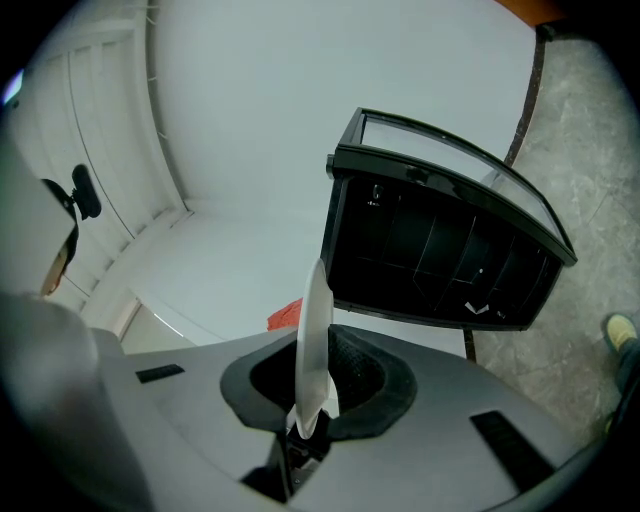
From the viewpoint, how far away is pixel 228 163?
0.937 m

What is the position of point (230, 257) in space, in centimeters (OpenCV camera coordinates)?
(-70.2, 3.4, 106.4)

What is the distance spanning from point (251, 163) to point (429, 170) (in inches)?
43.04

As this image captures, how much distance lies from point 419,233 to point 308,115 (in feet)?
2.766

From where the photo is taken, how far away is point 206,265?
1010 millimetres

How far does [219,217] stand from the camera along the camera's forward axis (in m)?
1.352

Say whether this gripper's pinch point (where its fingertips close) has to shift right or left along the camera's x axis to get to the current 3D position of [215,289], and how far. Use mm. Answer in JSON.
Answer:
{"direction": "left", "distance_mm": 707}

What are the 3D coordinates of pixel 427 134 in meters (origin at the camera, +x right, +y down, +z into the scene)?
(0.380, -0.426, 0.390)

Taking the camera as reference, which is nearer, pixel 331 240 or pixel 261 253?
pixel 331 240

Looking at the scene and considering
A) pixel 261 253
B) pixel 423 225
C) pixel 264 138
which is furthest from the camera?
pixel 261 253

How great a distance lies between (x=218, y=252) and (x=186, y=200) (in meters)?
0.849

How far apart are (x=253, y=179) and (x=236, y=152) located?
0.233 m

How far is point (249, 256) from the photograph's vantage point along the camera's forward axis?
3.514ft

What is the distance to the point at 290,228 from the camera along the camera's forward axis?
1277mm

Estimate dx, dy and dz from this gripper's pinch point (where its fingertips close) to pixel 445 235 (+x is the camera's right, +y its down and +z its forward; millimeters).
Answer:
(534, -128, 428)

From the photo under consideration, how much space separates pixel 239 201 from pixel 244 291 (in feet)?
2.573

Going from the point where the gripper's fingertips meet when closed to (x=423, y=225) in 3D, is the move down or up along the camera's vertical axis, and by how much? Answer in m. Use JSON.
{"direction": "up", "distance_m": 0.166}

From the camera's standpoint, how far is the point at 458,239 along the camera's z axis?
523mm

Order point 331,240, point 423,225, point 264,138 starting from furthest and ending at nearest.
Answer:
point 264,138
point 423,225
point 331,240

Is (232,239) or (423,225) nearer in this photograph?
(423,225)

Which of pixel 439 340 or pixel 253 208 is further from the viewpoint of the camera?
pixel 253 208

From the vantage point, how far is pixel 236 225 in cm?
132.2

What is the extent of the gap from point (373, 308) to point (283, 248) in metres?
0.857

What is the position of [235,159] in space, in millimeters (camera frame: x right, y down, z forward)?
(-624, -682, 908)

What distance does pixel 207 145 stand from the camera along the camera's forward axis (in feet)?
2.735

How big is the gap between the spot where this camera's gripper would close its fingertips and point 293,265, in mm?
932

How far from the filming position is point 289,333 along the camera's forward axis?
0.088 meters
